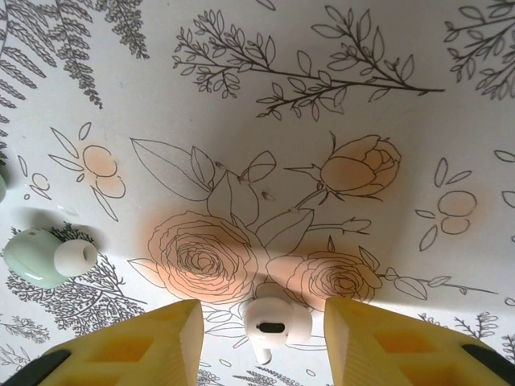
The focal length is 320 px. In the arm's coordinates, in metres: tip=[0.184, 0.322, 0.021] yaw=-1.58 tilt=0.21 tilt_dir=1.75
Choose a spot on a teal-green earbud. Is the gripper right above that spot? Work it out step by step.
Teal-green earbud: pixel (48, 258)
Spot straight below the gripper: (264, 309)
Offset right in the image ≈ -0.070 m
Offset up in the image ≈ 0.010 m
Image right, in the arm's axes = (cos(yaw), sin(yaw)) = (cos(-1.58), sin(-1.58)) = (-0.009, -1.000)
Image up, in the arm's axes = (-sin(yaw), cos(yaw)) = (1.000, -0.009)
Move = offset right × image right + offset up × image up = -0.070 × (-0.009, -1.000) + 0.010 × (1.000, -0.009) = (0.011, 0.070) m
New position = tip + move = (0.184, 0.322) + (0.011, 0.070) = (0.195, 0.392) m
Distance to move = √(0.011² + 0.070²) = 0.071 m
Lined up (within 0.02 m)? 0.071 ≥ 0.02, so no
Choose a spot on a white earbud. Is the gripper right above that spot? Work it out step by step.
White earbud: pixel (277, 319)
Spot straight below the gripper: (264, 309)
Offset right in the image ≈ 0.004 m
Offset up in the image ≈ -0.003 m
Image right, in the arm's axes = (cos(yaw), sin(yaw)) = (cos(-1.58), sin(-1.58)) = (-0.009, -1.000)
Image up, in the arm's axes = (-sin(yaw), cos(yaw)) = (1.000, -0.009)
Move = offset right × image right + offset up × image up = 0.004 × (-0.009, -1.000) + (-0.003) × (1.000, -0.009) = (-0.003, -0.004) m
New position = tip + move = (0.184, 0.322) + (-0.003, -0.004) = (0.181, 0.318) m
Distance to move = √((-0.003)² + (-0.004)²) = 0.005 m
Lined up (within 0.02 m)? 0.005 < 0.02, so yes
